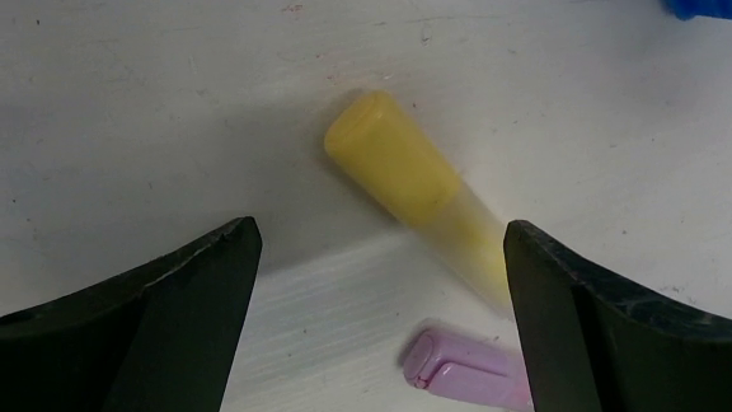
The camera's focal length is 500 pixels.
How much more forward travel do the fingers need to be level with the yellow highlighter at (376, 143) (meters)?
~0.013 metres
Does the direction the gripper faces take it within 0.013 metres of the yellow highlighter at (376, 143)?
No
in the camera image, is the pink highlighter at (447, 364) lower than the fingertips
Yes
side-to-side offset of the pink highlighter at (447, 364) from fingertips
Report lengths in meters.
Right by 0.025 metres
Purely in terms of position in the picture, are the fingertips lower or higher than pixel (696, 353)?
Higher
